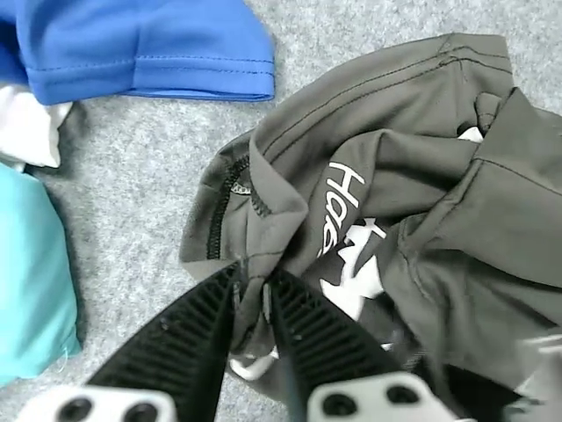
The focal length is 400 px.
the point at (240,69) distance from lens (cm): 19.6
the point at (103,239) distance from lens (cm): 21.6
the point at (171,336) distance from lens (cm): 9.3
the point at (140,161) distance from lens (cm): 21.0
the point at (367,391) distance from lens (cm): 7.4
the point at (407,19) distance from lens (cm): 20.9
